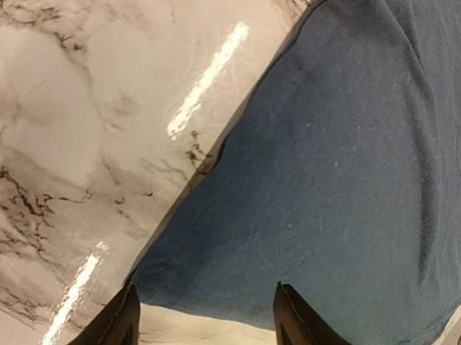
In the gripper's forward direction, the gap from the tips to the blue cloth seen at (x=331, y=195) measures 71 mm.
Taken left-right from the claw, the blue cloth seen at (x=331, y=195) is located 77 mm to the right.
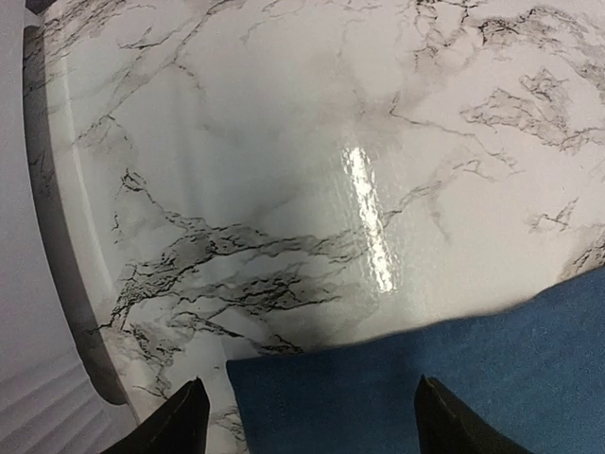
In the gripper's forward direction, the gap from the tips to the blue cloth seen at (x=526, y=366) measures 21 mm.
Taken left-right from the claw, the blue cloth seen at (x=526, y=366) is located 105 mm to the right.
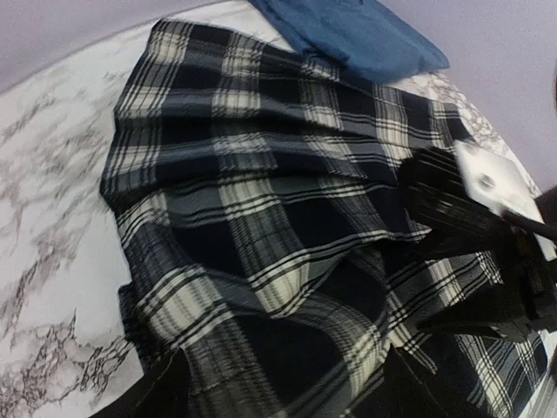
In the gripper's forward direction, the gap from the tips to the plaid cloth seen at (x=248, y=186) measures 136 mm.
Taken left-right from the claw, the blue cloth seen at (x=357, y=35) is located 100 mm to the right.
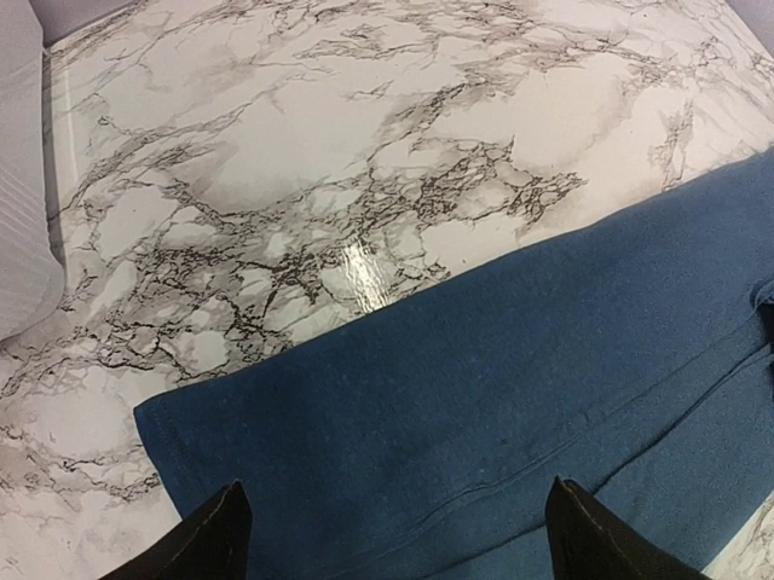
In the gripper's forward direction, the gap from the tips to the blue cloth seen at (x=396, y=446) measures 82 mm.
